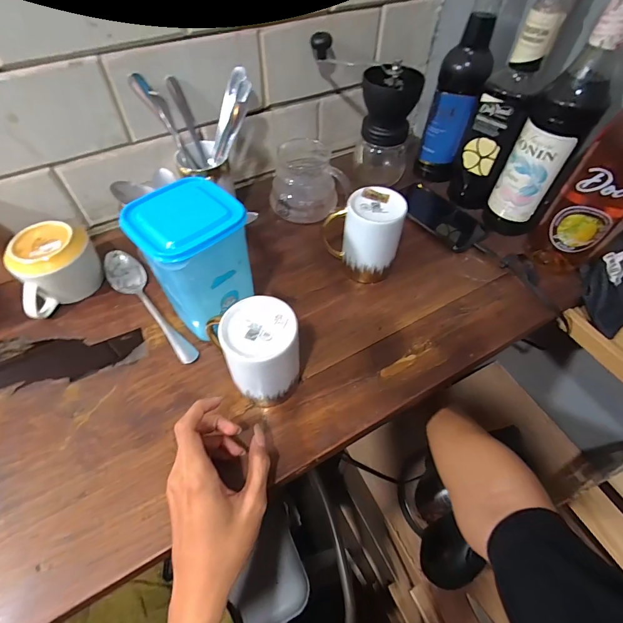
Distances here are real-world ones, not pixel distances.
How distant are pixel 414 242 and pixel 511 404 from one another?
413mm

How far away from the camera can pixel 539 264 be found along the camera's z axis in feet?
1.66

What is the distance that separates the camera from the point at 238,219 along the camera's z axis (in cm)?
32.3

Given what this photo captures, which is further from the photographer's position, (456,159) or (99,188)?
(456,159)

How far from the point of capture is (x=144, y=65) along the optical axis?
0.41m

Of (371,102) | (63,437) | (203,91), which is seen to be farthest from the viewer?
(371,102)

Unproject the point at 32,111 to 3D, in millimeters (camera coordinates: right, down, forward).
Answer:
(-309, -221, 391)

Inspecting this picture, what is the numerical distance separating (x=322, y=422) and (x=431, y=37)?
0.63 metres

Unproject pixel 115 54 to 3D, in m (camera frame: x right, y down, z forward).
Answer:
(-0.219, -0.287, 0.395)

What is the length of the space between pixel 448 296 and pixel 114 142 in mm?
475

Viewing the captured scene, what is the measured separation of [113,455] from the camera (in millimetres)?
345

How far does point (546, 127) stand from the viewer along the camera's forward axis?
0.42 meters

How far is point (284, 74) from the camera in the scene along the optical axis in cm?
50.5

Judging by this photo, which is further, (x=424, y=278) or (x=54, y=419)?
(x=424, y=278)

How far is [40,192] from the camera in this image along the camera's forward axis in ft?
1.47

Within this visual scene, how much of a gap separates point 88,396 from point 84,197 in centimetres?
27.9

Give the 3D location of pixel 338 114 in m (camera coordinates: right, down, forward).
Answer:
(0.044, -0.329, 0.589)

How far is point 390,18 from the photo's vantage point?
55.6 cm

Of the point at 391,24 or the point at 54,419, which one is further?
the point at 391,24

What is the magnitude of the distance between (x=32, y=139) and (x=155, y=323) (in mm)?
251

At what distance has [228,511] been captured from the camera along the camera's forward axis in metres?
0.28

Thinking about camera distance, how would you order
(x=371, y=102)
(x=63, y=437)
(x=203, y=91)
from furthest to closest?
(x=371, y=102), (x=203, y=91), (x=63, y=437)

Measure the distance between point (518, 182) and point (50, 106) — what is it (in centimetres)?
57.4
